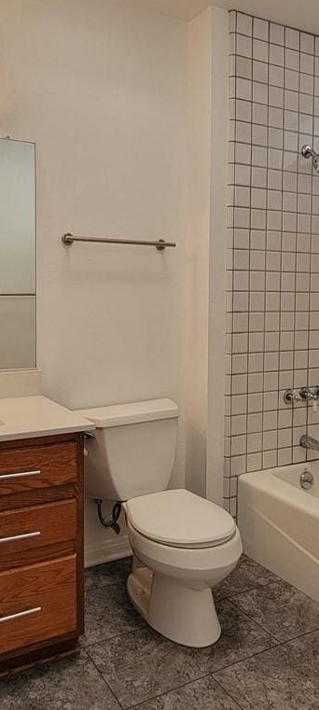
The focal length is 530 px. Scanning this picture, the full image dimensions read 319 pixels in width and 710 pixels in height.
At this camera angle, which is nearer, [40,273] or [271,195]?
[40,273]

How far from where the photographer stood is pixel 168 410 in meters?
2.17

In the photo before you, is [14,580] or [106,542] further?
[106,542]

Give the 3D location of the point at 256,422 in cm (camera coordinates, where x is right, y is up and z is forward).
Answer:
(45, -31, 259)

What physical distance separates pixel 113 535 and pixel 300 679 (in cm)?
96

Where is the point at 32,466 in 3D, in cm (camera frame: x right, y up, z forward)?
(-38, -33, 160)

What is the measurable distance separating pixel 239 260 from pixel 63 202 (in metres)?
0.83

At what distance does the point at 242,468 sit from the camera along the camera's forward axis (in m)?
2.58

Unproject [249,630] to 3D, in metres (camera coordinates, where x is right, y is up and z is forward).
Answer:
(0.31, -0.97, 1.99)

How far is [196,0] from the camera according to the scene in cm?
217

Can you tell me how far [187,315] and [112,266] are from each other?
45 cm

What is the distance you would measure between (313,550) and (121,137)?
1871mm

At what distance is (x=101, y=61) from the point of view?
2152 mm

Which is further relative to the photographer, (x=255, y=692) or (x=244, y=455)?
(x=244, y=455)

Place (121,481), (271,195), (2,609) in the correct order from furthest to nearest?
(271,195) > (121,481) > (2,609)

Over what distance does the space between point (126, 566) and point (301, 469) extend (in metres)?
0.97

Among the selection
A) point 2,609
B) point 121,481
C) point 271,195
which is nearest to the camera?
point 2,609

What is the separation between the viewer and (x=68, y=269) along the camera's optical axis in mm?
2169

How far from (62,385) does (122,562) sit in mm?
857

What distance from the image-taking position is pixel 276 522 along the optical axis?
2383 millimetres

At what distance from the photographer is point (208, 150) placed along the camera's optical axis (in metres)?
2.30

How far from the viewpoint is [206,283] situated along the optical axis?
7.77 feet

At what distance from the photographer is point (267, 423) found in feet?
8.63
